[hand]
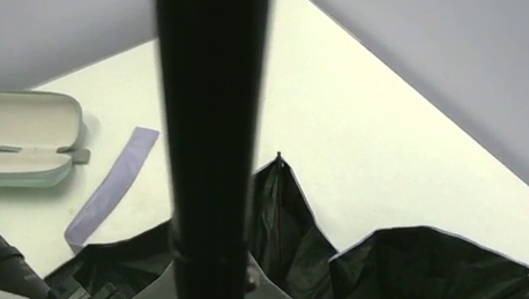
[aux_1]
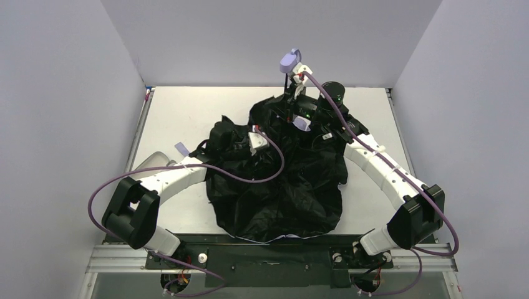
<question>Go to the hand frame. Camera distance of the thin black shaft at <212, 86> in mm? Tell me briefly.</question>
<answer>Approximately 49 millimeters.</answer>
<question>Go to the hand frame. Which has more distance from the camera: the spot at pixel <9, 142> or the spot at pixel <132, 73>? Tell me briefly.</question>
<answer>My answer is the spot at pixel <132, 73>.</answer>
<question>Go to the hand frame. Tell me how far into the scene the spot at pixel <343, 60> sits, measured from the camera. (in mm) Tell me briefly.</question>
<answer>The camera is 719 millimeters from the spot at pixel <343, 60>.</answer>
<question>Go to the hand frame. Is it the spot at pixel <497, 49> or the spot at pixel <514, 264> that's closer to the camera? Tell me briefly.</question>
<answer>Closer: the spot at pixel <514, 264></answer>
